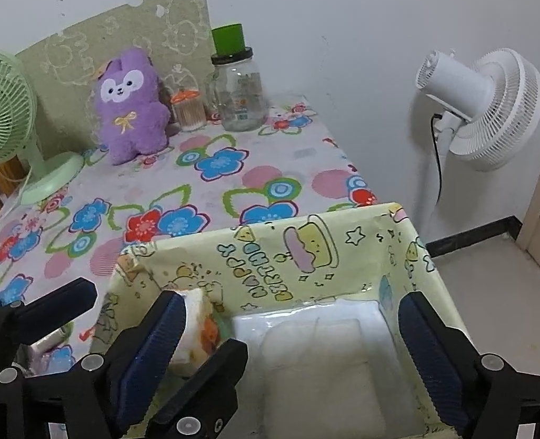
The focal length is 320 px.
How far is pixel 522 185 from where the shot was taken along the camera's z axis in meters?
0.95

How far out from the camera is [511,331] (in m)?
0.85

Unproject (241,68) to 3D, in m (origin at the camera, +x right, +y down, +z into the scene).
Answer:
(-0.049, -0.247, 0.492)

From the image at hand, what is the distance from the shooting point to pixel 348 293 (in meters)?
0.24

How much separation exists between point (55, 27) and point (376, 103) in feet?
2.49

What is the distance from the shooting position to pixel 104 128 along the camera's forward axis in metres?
0.53

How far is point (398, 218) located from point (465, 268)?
1144 mm

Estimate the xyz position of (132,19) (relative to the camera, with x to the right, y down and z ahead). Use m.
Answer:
(-0.283, -0.394, 0.517)

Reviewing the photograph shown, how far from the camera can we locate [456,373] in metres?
0.07

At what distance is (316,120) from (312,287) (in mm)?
388

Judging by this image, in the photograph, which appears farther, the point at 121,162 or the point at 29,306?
the point at 121,162

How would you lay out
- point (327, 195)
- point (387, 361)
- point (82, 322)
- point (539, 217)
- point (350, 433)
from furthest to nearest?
point (539, 217) → point (327, 195) → point (82, 322) → point (387, 361) → point (350, 433)

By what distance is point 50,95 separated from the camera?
0.57 metres

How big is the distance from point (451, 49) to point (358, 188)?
564 millimetres

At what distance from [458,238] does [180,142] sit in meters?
1.06

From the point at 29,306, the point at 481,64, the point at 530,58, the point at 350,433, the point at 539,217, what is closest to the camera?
the point at 29,306

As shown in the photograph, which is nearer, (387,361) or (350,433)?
(350,433)

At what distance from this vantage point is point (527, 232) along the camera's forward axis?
39.94 inches

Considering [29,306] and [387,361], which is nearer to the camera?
[29,306]

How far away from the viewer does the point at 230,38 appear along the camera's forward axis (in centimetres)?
46.3

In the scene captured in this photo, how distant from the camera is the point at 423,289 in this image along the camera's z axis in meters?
0.16

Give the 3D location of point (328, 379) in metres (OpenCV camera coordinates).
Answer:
(0.035, 0.102, 0.186)

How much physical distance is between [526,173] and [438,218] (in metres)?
0.41
